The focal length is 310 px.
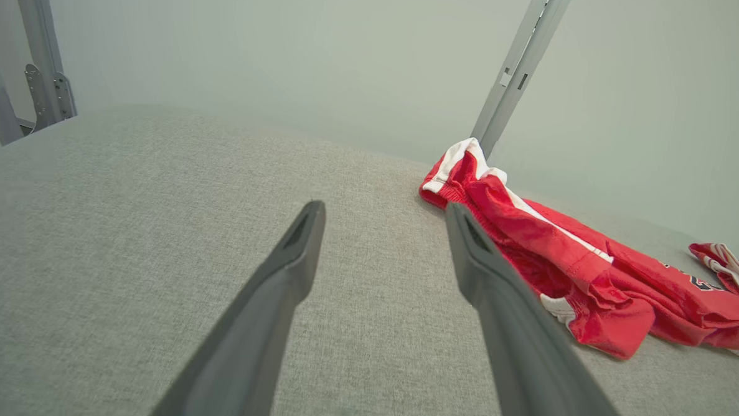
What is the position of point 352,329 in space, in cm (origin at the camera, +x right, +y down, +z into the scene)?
(-1.1, 8.0, 20.4)

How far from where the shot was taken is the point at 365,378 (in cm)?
18.3

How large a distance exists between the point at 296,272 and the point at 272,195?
227 millimetres

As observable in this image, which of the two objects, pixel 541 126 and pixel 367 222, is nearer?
pixel 367 222

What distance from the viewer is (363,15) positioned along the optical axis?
585mm

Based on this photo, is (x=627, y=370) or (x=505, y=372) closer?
(x=505, y=372)

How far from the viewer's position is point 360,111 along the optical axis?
2.291 ft

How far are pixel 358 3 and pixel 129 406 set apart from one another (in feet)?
2.18

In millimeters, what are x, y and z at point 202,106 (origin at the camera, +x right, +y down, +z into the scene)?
(-395, -242, 702)

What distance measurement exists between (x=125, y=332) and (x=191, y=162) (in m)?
0.18

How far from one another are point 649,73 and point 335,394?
882 mm

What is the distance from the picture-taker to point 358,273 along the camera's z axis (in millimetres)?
241

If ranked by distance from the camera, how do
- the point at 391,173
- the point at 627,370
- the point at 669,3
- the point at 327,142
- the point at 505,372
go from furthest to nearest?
the point at 669,3 > the point at 327,142 > the point at 391,173 > the point at 627,370 > the point at 505,372

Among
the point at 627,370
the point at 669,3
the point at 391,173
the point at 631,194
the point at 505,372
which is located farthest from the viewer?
the point at 631,194

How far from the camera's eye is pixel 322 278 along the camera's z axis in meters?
0.23

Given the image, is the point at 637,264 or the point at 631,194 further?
the point at 631,194

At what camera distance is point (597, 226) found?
0.42 metres

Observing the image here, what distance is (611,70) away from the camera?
0.63m

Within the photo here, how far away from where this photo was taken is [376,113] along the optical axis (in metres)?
0.70

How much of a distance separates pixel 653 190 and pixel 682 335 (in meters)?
0.75

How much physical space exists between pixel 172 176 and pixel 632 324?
418mm

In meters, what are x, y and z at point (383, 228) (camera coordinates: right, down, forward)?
(0.014, 0.019, 0.291)

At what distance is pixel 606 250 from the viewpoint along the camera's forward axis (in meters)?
0.27
